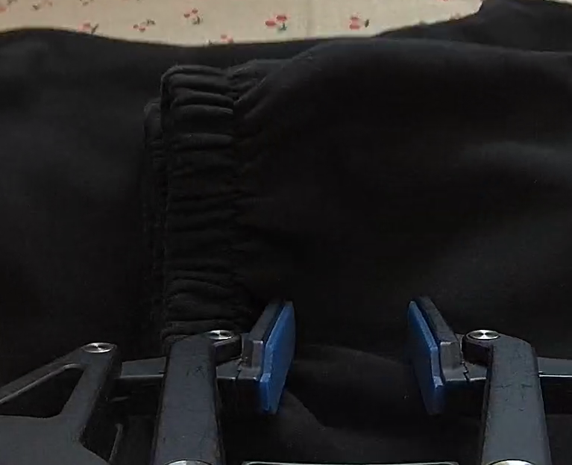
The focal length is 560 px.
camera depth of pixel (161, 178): 14.7 cm
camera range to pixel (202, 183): 14.7 cm
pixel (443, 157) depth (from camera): 16.2 cm
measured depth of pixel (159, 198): 14.7 cm
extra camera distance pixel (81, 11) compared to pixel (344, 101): 14.2 cm
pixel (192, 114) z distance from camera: 14.7 cm
